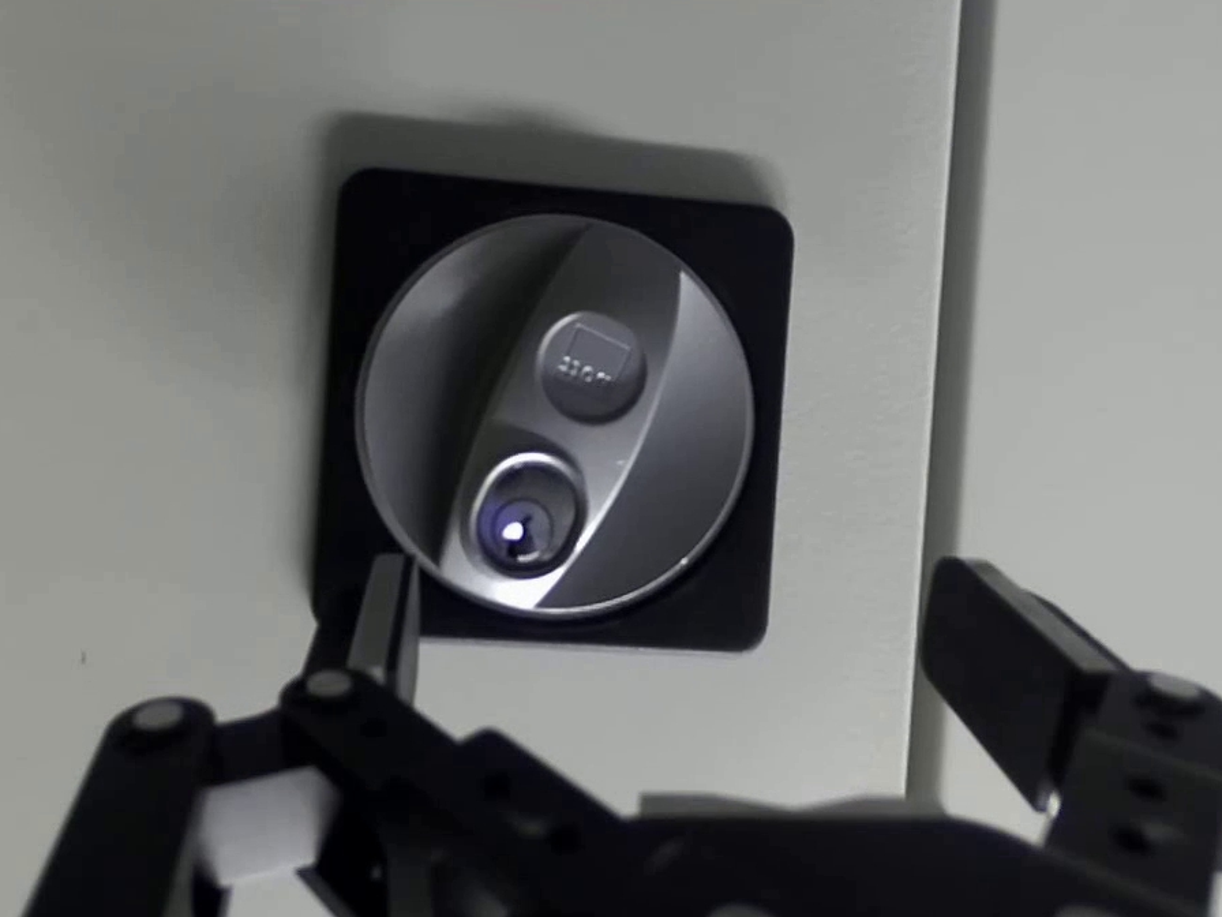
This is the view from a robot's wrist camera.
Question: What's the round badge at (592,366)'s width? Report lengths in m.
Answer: 0.019 meters

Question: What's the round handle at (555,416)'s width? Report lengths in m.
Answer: 0.075 meters

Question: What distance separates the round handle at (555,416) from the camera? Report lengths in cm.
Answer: 16.3 centimeters

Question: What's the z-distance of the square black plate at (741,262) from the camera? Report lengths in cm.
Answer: 17.9 centimeters

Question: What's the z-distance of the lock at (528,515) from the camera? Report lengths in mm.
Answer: 163 millimeters

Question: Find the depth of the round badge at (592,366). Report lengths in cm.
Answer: 16.5 centimeters

